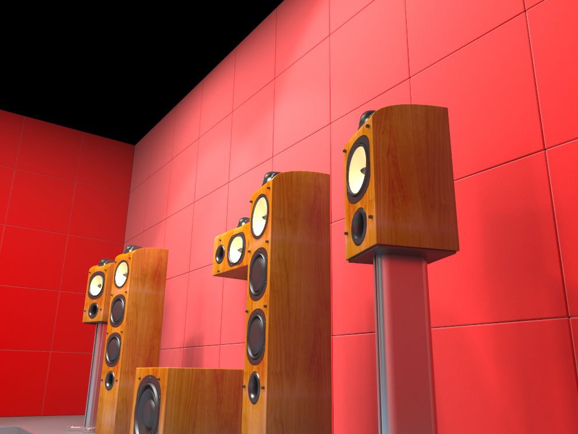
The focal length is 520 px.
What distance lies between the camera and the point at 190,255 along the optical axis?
3.54m

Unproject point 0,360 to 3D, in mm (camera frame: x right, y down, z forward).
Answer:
(-2255, 1125, 4036)

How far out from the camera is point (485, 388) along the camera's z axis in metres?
1.58

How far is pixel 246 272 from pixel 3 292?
261 centimetres

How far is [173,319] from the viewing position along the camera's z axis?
141 inches

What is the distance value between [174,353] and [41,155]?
233 centimetres

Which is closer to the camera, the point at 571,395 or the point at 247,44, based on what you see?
the point at 571,395

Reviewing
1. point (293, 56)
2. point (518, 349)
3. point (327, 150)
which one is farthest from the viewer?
point (293, 56)

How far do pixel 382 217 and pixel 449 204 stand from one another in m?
0.20

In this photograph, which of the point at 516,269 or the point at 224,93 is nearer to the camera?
the point at 516,269

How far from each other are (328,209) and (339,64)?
0.99 m

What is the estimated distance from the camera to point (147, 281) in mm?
2927

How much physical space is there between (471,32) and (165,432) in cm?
187

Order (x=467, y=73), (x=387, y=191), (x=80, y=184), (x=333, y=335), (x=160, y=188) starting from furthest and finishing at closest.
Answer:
1. (x=80, y=184)
2. (x=160, y=188)
3. (x=333, y=335)
4. (x=467, y=73)
5. (x=387, y=191)

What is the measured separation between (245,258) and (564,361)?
1.44 meters

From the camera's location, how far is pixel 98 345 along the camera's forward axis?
3.24 metres

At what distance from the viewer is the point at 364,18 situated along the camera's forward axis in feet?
7.94

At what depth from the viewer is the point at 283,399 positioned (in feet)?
5.21

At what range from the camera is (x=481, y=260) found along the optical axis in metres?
1.67

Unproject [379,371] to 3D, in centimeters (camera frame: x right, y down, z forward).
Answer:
(22, 38, 127)

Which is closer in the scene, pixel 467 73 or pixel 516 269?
pixel 516 269

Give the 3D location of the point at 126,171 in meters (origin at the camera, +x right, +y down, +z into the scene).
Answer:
(-1.58, -0.44, 5.01)

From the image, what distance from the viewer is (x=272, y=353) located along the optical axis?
5.28 feet
